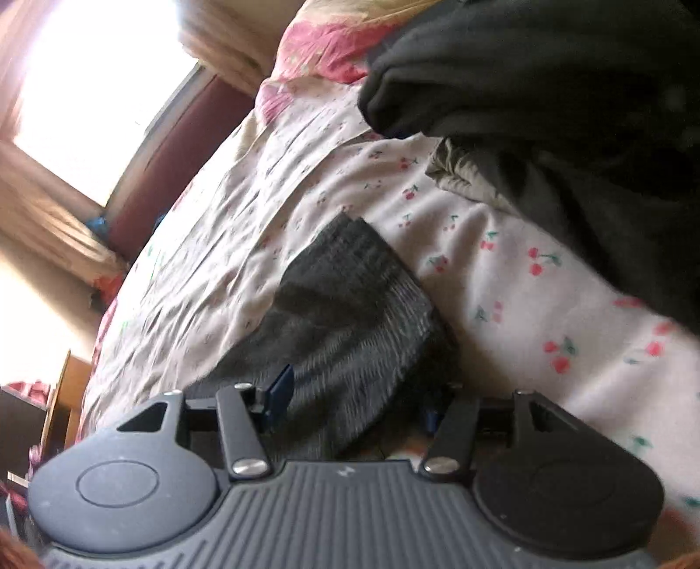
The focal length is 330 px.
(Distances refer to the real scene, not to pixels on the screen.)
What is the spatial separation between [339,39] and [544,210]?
48.4 cm

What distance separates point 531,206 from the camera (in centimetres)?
10.1

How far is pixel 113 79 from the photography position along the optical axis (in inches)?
60.90

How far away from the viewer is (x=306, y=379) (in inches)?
6.16

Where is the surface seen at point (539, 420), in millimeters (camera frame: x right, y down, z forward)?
(51, 34, 72)

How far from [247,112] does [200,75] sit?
1.553 ft

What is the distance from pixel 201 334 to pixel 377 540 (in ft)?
1.060

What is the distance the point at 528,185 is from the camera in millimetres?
100

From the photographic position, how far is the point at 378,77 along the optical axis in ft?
0.384

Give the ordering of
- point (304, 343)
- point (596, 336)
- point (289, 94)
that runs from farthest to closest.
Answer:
1. point (289, 94)
2. point (304, 343)
3. point (596, 336)

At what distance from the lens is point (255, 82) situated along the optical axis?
1.665m

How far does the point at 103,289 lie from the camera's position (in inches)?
85.59

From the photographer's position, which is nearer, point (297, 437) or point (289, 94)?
point (297, 437)

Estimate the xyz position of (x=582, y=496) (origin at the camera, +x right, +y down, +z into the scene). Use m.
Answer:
(0.043, 0.037, 0.039)

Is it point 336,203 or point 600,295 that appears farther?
point 336,203

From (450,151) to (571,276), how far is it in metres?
0.096

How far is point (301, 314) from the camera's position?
192mm

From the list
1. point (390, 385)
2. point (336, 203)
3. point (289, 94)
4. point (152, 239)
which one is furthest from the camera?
point (152, 239)

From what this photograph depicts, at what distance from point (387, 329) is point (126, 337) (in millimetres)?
829

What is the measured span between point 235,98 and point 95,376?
1.795 meters

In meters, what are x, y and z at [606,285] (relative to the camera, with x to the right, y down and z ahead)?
(0.090, -0.003, 0.087)

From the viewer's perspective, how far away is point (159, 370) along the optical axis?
0.395 m

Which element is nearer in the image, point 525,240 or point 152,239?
point 525,240
